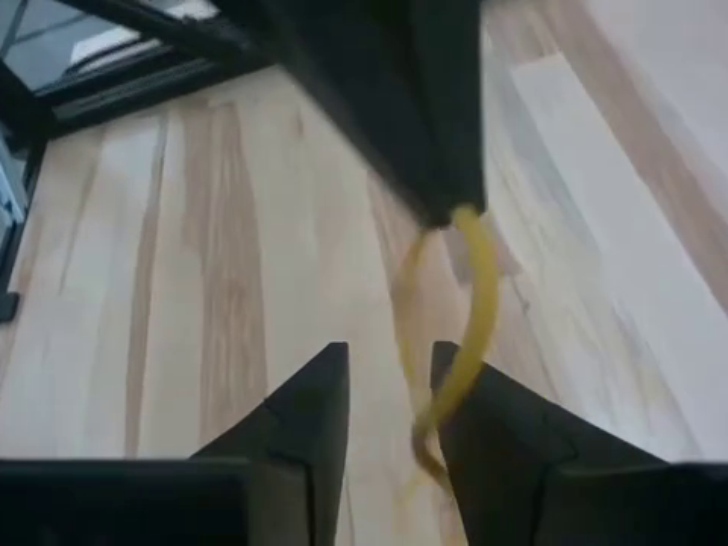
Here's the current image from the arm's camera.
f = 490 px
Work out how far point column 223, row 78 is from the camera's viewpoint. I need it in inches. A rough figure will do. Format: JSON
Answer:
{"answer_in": 19}
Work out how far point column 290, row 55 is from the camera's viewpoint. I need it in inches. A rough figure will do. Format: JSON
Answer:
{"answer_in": 3}
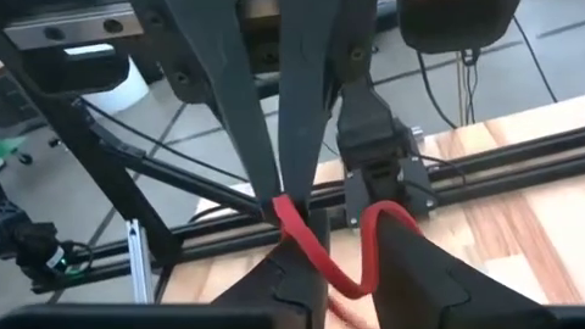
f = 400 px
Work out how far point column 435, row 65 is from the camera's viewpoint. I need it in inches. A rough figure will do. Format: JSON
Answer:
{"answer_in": 107}
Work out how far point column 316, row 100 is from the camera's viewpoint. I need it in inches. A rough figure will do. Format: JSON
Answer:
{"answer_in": 4}
